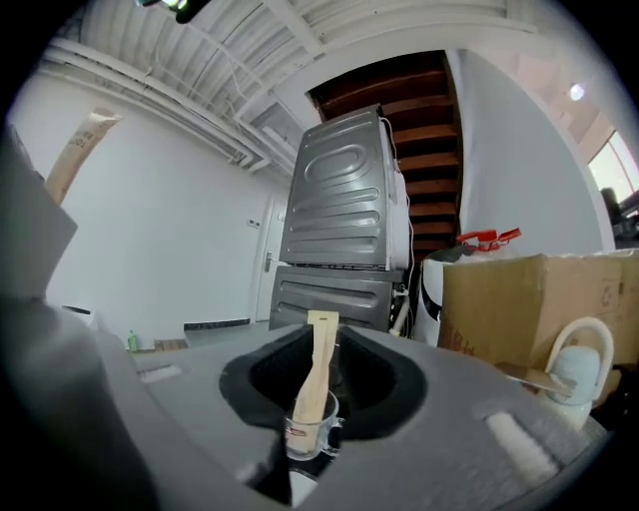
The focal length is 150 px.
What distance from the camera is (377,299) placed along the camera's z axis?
1.459ft

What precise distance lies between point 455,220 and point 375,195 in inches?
68.47

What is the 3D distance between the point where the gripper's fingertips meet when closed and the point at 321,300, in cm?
45.4

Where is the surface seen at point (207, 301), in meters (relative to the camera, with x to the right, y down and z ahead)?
(-1.485, 0.650, 1.586)

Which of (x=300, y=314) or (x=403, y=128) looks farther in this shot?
(x=403, y=128)

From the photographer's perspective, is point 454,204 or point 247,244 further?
point 247,244

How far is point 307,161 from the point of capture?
73.0cm

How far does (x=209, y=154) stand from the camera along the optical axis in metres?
1.509

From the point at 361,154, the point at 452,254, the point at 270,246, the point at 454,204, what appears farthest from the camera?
the point at 270,246

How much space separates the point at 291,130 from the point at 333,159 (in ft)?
5.133

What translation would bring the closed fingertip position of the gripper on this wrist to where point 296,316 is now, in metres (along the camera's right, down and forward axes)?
(-0.109, 0.218, 0.478)

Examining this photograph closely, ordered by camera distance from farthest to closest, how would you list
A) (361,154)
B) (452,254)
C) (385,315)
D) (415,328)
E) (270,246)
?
(270,246) → (415,328) → (452,254) → (361,154) → (385,315)

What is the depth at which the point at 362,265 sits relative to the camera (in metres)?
0.494

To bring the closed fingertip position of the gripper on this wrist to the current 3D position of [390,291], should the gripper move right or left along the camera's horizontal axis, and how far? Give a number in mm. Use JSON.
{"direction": "right", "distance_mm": 210}

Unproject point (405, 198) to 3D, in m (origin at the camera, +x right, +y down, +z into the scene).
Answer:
(0.372, -0.241, 0.624)

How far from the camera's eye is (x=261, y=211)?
223.7cm

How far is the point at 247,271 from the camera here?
2.051 meters

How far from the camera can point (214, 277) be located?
1.674 metres

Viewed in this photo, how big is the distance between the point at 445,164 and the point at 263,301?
294.8 centimetres

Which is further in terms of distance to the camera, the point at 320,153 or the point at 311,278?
the point at 320,153

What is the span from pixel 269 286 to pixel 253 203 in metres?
1.342

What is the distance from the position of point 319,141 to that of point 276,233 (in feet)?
6.341

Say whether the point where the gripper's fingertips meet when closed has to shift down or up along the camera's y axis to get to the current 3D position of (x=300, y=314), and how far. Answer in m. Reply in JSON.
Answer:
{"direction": "down", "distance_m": 0.205}

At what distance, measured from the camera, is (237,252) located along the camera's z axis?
193.2cm

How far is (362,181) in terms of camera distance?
0.547 m

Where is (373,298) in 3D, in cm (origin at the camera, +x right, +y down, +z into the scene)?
(15.6, 15.2, 45.2)

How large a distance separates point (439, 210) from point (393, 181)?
4.813ft
